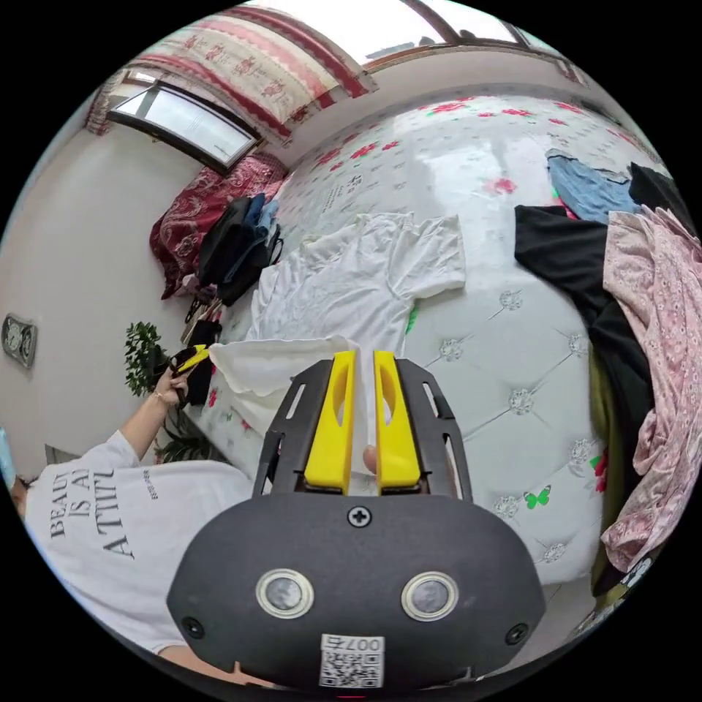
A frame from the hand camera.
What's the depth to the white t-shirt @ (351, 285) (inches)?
17.3 in
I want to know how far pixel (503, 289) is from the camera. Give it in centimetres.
25.1 cm
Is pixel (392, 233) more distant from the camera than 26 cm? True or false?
true
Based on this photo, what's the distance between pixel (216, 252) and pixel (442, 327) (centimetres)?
81.4 cm
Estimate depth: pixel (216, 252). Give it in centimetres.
62.4 cm
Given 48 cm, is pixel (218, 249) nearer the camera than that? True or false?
false
